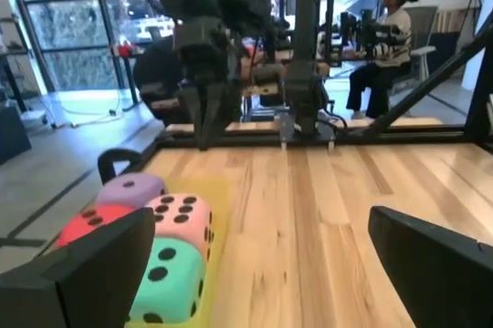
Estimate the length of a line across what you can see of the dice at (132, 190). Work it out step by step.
Physical size ≈ 8.7 cm
Opposite edges: (100, 190), (165, 190)
Apparent size = 165 − 100 = 65 px
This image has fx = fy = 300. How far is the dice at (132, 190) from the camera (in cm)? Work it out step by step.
Depth = focal length × physical size ÷ apparent size = 300 × 8.7 ÷ 65 = 40.2 cm
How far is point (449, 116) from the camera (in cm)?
304.1
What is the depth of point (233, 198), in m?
0.516
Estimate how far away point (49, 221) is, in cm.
201.1
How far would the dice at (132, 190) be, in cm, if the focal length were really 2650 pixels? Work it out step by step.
Depth = focal length × physical size ÷ apparent size = 2650 × 8.7 ÷ 65 = 354.7 cm
